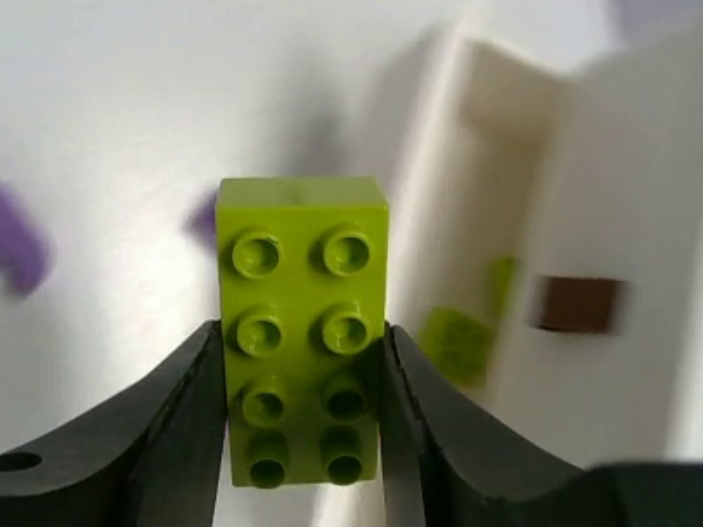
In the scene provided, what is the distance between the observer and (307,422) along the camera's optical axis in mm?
141

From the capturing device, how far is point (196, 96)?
15.77 inches

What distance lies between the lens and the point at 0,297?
0.349 meters

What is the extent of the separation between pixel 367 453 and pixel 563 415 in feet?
0.421

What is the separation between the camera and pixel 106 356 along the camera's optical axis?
0.369 meters

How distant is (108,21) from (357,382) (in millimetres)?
326

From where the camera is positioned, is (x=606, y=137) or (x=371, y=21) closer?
(x=606, y=137)

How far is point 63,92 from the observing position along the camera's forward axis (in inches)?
14.56

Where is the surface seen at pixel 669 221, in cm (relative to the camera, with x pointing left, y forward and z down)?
(-11.0, 23.6, -1.5)

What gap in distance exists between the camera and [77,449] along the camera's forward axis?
78 mm

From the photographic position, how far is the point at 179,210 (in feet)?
1.284

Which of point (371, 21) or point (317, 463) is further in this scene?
point (371, 21)

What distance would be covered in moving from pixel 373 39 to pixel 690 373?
319mm

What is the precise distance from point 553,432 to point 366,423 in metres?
0.132

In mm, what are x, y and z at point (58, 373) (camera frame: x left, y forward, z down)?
(157, 358, 59)

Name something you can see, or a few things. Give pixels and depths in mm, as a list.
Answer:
- pulled-out drawer (423,175): 285 mm

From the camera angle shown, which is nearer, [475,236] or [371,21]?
[475,236]

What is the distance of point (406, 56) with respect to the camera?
333mm
